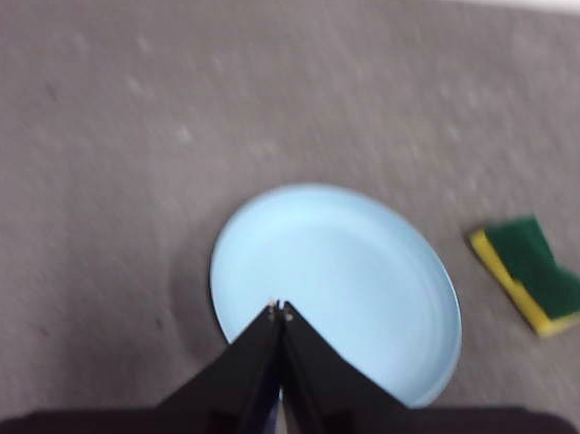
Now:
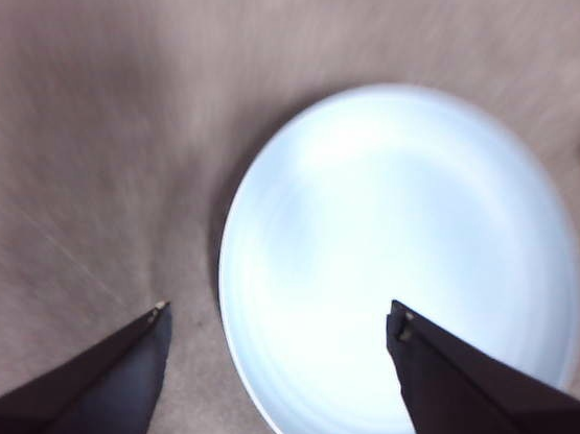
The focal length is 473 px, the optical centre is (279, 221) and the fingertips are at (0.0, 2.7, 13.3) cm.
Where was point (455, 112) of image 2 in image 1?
[367, 203]
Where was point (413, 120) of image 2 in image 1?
[340, 208]
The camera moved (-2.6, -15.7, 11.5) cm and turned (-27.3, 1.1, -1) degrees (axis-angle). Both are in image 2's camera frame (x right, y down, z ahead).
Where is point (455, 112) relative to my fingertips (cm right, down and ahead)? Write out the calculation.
Match in image 1: (367, 203)
Lens distortion: small
With the camera's turn undone = (367, 203) rotated by (27.3, -1.1, 1) degrees = (372, -44)
Shift in y = -44 - 112 = -156 px
Pixels from centre = -44 - 221 = -265 px
Depth = (focal length * move down - pixels from centre * move ahead) / shift = (473 * (-15.7) - (-265) * 11.5) / (-156) = (-7426.1 - (-3047.5)) / (-156) = -4378.6 / (-156) = 28.1 cm
Right of the camera: about 10.3 cm
Down from the camera: about -6.5 cm
From the fingertips = (right, down, depth) - fingertips = (10.3, -6.5, 28.1) - (0.0, 2.7, 13.3) = (10.3, -9.2, 14.8) cm
Between the fingers? no
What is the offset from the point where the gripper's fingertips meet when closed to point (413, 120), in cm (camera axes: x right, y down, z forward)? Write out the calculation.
Match in image 1: (340, 208)
Lens distortion: small
With the camera's turn undone = (340, 208) rotated by (27.3, -1.1, 1) degrees = (341, -38)
Shift in y = -38 - 120 = -158 px
Pixels from centre = -38 - 221 = -259 px
Depth = (focal length * move down - pixels from centre * move ahead) / shift = (473 * (-15.7) - (-259) * 11.5) / (-158) = (-7426.1 - (-2978.5)) / (-158) = -4447.6 / (-158) = 28.1 cm
Right of the camera = (x - centre x) * depth / focal length = (413 - 279) * 28.1 / 473 = 8.0 cm
Down from the camera = (y - centre y) * depth / focal length = (120 - 221) * 28.1 / 473 = -6.0 cm
From the fingertips = (right, down, depth) - fingertips = (8.0, -6.0, 28.1) - (0.0, 2.7, 13.3) = (8.0, -8.7, 14.8) cm
Between the fingers? no
